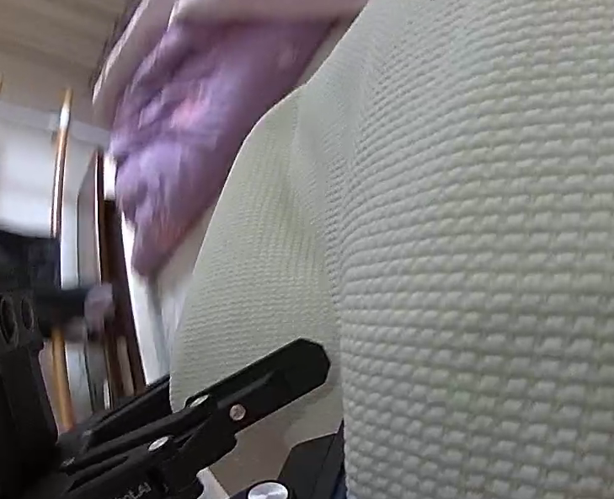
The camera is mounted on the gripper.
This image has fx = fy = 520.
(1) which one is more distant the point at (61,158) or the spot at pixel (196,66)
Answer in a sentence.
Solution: Comparing the point at (61,158) with the spot at pixel (196,66), the object at greater depth is the point at (61,158).
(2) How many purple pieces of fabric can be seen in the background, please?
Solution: There is one purple piece of fabric.
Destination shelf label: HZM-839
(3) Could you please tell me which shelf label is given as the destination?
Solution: Shelf label HZM-839
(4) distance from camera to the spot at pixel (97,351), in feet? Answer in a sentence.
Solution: The depth of the spot at pixel (97,351) is 6.6 feet.
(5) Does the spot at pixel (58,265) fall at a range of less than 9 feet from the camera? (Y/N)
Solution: Y
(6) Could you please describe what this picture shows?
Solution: A tilted close-up view shows a large pale, waffle-textured fabric beside black gripper parts, with a blurry purple fabric and some upright poles or panels in the background.
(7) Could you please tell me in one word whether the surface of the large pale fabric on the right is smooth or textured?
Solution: Textured
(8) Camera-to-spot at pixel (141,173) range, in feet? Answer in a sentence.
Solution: The distance between the camera and the spot at pixel (141,173) comes out to 4.1 feet.
